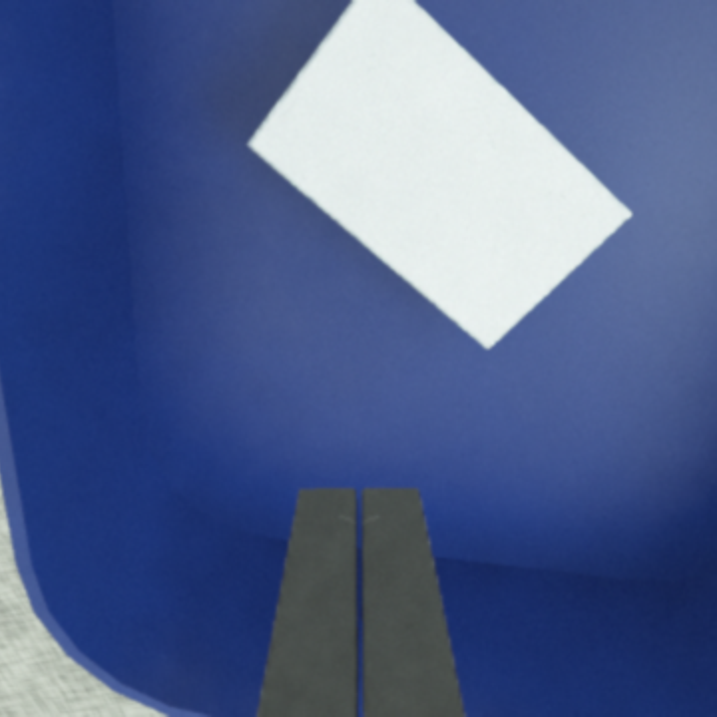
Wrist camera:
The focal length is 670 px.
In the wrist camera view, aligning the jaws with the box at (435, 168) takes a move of 0.02 meters to the right and 0.04 meters up.
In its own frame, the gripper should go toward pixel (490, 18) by 0.03 meters to the right and 0.07 meters up.
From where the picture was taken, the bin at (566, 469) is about 0.20 meters away.
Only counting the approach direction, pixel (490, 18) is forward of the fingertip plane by 0.09 meters.
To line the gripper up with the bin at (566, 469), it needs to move 0.06 meters to the right.
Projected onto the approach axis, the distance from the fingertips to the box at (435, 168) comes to 0.07 meters.
